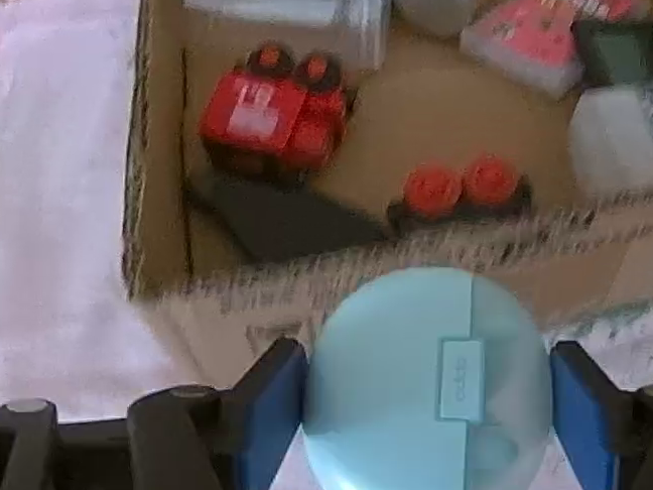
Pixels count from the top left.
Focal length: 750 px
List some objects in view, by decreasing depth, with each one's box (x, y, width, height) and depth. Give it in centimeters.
red toy car: [200, 42, 152, 141], 27.8 cm
red toy car: [387, 155, 145, 81], 26.4 cm

